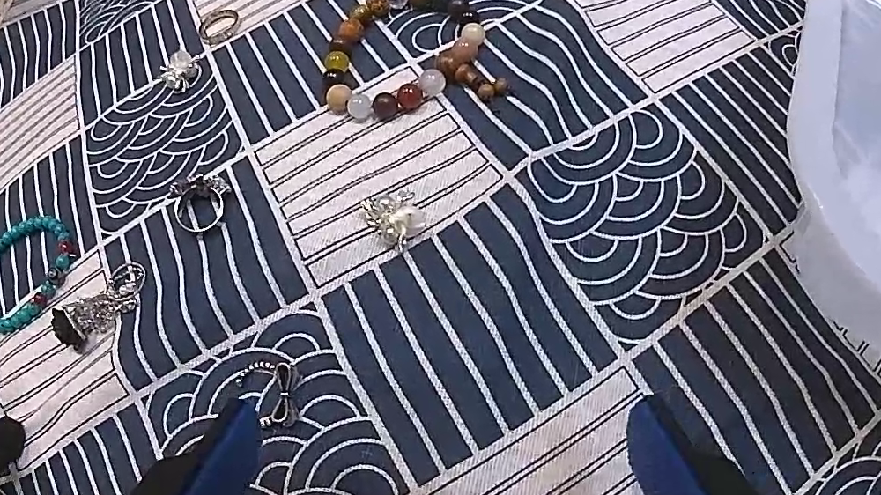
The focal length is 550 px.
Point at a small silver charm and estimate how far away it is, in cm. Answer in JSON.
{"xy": [396, 220], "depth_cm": 17.7}
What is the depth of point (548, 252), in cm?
17.6
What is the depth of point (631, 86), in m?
0.202
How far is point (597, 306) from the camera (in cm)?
16.7
